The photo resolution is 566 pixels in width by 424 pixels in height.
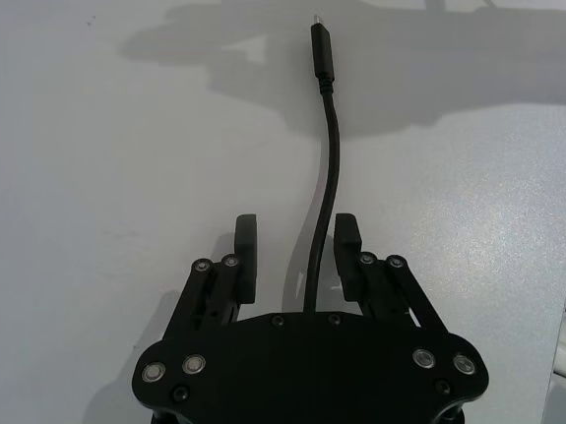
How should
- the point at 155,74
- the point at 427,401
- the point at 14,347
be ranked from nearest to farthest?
the point at 427,401, the point at 14,347, the point at 155,74

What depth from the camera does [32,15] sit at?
21.6cm

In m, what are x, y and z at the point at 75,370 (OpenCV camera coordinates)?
(-0.090, 0.069, 0.168)

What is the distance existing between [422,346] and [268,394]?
1.72 inches

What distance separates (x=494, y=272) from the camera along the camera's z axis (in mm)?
181

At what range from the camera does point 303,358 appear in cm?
10.0

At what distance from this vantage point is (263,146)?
19.9cm

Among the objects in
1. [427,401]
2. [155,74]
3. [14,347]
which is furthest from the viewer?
[155,74]

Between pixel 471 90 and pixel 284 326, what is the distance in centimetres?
17.1

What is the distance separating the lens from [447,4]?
22.1cm

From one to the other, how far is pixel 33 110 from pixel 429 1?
0.748 feet

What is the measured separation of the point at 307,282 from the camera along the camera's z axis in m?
0.173

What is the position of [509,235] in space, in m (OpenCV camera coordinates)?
(0.110, 0.011, 0.187)

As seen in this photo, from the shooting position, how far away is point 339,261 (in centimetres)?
16.0

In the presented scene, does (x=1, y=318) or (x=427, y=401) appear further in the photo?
(x=1, y=318)

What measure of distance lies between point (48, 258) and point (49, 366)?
0.050 m

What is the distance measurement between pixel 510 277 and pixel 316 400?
5.33 inches

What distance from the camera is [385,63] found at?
211mm

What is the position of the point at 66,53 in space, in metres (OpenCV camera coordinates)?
(-0.119, -0.087, 0.210)

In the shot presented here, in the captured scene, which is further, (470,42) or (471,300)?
(470,42)

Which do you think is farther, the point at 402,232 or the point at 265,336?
the point at 402,232

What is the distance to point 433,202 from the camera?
7.51 inches

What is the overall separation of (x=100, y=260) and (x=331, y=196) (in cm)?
11.5
